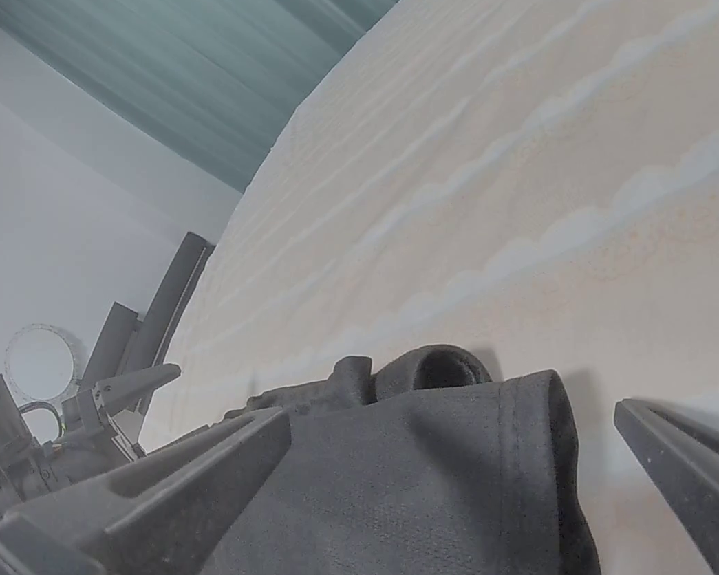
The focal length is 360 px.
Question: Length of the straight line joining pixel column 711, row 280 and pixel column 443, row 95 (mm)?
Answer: Roughly 252 millimeters in a straight line.

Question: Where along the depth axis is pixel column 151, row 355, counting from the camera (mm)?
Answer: About 2097 millimeters.

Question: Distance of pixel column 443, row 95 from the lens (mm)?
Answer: Looks like 261 millimeters.

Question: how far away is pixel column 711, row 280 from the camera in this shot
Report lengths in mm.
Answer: It's roughly 67 millimeters from the lens.

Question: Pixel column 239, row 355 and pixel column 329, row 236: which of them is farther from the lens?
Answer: Pixel column 239, row 355 is further away.

